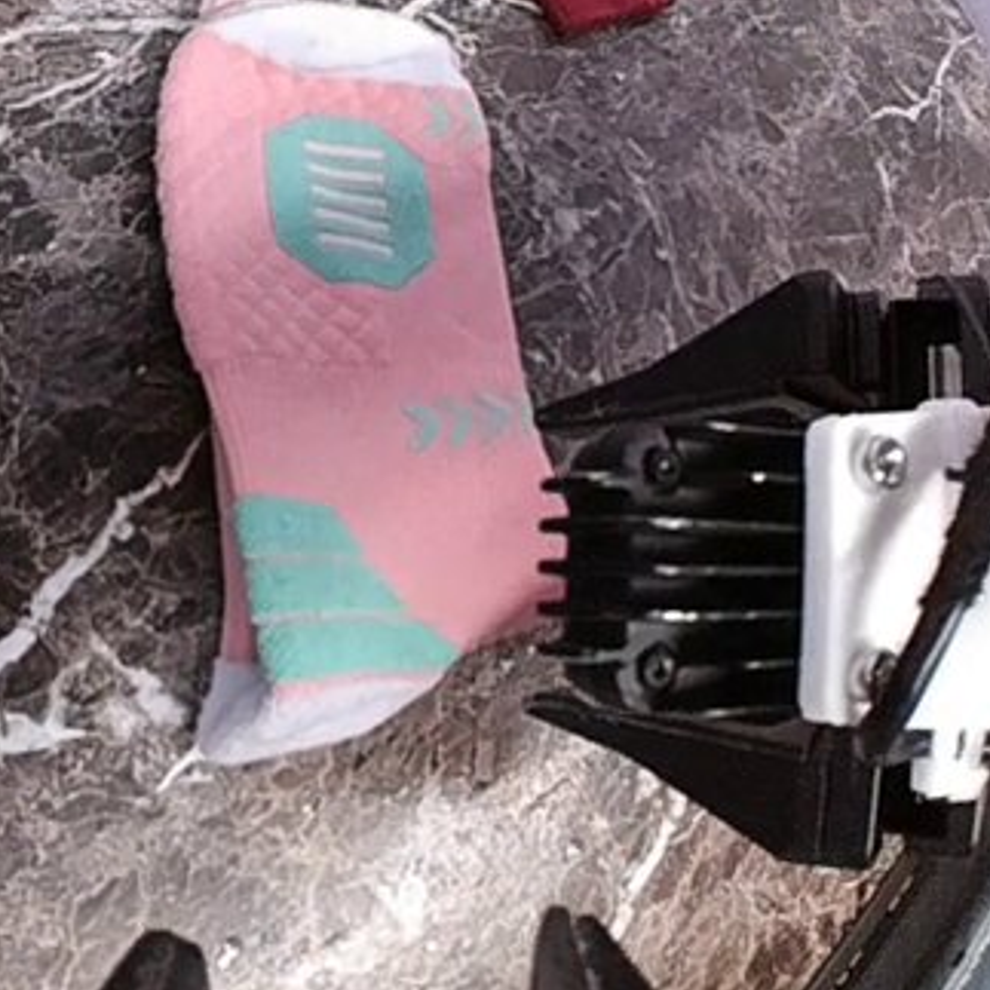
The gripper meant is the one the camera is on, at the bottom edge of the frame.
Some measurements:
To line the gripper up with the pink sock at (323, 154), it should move 1.0 centimeters left and 3.8 centimeters up.
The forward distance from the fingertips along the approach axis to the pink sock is 21.4 centimeters.
